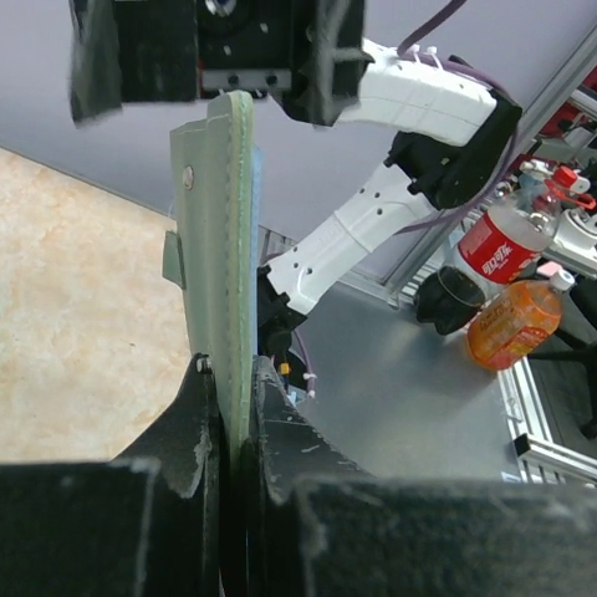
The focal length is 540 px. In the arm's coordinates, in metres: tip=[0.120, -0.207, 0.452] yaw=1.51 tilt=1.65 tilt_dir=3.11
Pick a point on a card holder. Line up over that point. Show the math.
Card holder: at (230, 249)
Spot straight below the gripper: below the image
Offset right in the image ≈ -0.017 m
Offset up in the image ≈ -0.011 m (as if seen from straight overhead; perspective puts the point's pixel above the landing spot)
Image right, in the arm's axes = (cos(yaw), sin(yaw)) = (cos(1.51), sin(1.51)) = (0.061, 0.998)
Image up, in the arm's axes = (-sin(yaw), cos(yaw)) = (-0.998, 0.061)
Move = offset right · image right + offset up · image up = -0.017 · (0.061, 0.998) + (-0.011) · (-0.998, 0.061) = (0.010, -0.018) m
New position = tip + move = (0.120, -0.207) + (0.010, -0.018) = (0.130, -0.225) m
Length of the move = √(0.010² + (-0.018)²) = 0.021 m
Lined up before the move (within 0.02 m)? 0.021 ≥ 0.02, so no
